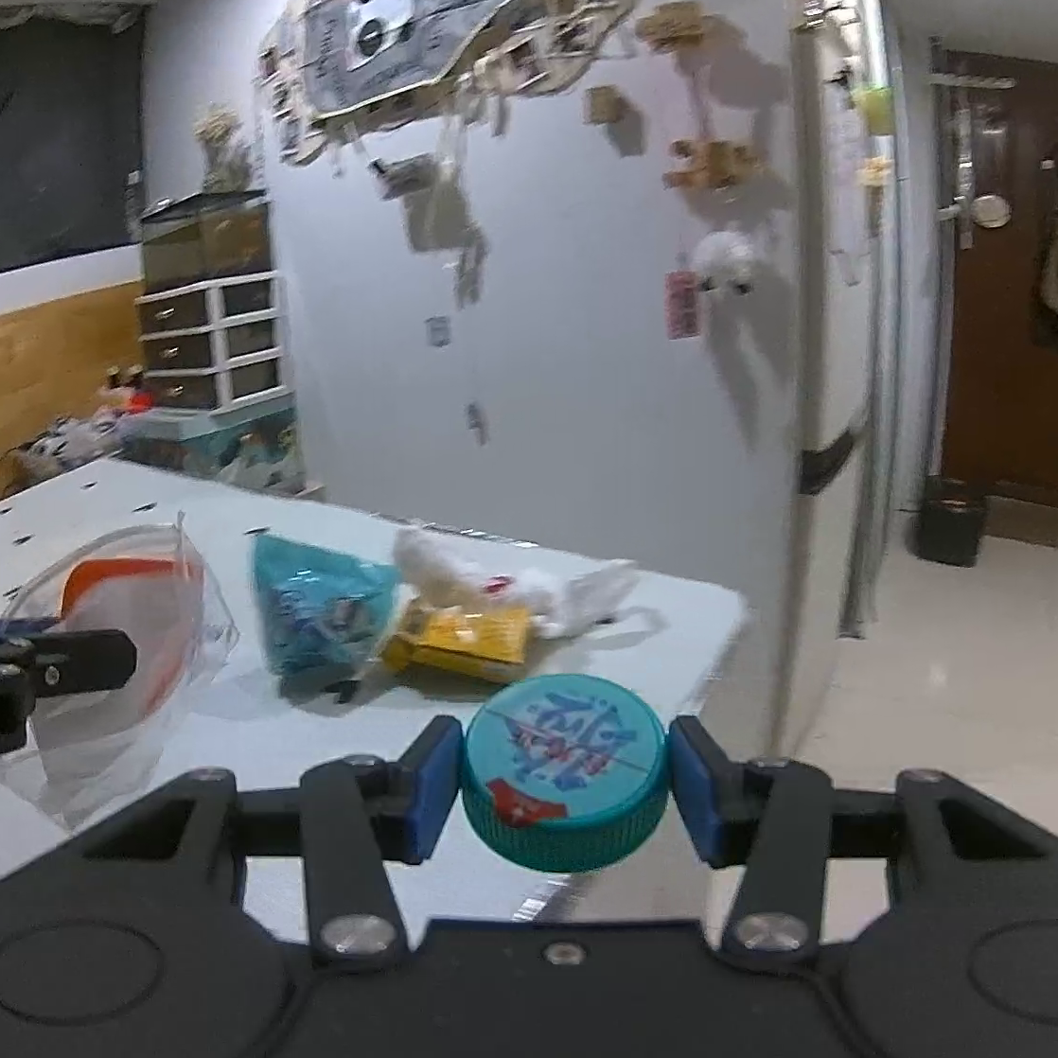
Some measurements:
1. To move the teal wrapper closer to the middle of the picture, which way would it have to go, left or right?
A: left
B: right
B
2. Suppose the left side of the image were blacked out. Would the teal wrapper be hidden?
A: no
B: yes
B
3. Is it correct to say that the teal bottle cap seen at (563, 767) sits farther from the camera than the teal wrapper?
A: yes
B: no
B
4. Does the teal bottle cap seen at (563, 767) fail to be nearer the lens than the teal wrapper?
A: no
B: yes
A
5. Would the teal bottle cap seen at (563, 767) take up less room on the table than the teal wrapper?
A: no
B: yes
B
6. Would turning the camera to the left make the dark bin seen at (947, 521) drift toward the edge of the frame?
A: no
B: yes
B
